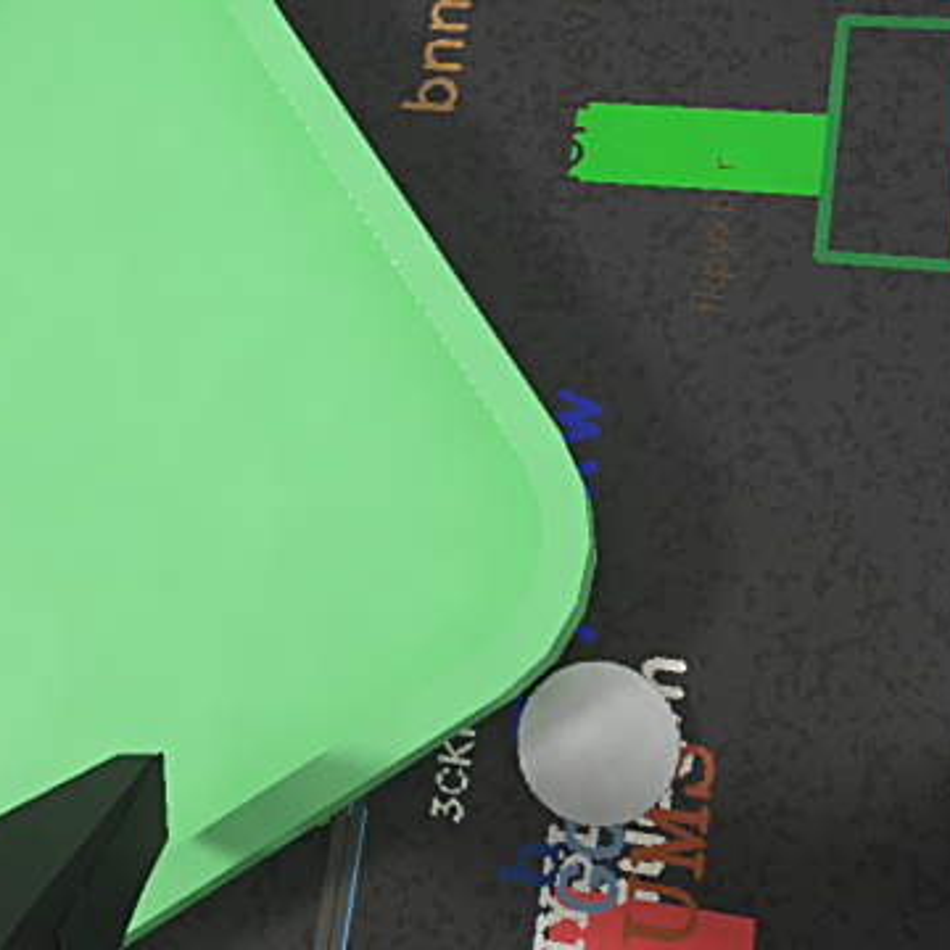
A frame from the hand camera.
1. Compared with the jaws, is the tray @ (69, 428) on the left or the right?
left
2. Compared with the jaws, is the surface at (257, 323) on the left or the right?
left
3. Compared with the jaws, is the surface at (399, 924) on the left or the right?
left
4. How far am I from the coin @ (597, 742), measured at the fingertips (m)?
around 0.011 m
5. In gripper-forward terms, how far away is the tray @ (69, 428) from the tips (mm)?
around 36 mm
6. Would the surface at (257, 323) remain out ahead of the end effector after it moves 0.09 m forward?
nope
